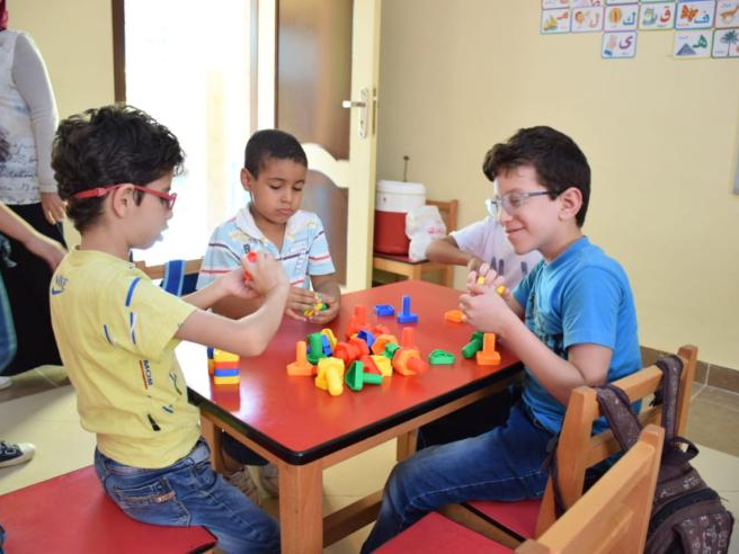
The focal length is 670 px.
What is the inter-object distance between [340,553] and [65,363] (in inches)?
41.6

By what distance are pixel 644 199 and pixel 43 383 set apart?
2956 millimetres

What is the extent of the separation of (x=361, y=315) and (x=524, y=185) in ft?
1.65

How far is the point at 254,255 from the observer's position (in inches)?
49.5

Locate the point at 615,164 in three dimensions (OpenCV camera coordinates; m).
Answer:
(1.24, -0.57, 3.39)

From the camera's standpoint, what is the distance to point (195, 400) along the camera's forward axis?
1.28 metres

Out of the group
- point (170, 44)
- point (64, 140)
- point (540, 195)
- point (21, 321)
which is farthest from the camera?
point (170, 44)

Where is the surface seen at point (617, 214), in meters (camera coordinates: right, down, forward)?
(1.26, -0.32, 3.41)

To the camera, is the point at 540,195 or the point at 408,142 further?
the point at 408,142

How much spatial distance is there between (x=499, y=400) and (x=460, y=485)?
52 centimetres

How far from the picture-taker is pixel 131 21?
5423 millimetres

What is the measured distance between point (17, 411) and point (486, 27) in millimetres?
3082

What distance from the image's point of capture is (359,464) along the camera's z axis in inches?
94.7

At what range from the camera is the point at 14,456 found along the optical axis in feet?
7.57

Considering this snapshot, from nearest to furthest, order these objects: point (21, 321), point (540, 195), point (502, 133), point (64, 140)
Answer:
1. point (64, 140)
2. point (540, 195)
3. point (21, 321)
4. point (502, 133)

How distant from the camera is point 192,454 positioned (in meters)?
1.26

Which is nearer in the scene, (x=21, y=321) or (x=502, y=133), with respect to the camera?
(x=21, y=321)

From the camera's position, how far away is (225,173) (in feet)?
19.7

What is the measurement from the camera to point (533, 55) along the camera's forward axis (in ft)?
11.9

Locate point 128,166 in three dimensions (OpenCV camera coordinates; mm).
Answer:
(-420, -194, 1173)

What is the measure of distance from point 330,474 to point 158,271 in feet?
8.52

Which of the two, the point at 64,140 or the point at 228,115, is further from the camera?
the point at 228,115

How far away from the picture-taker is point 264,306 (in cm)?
121
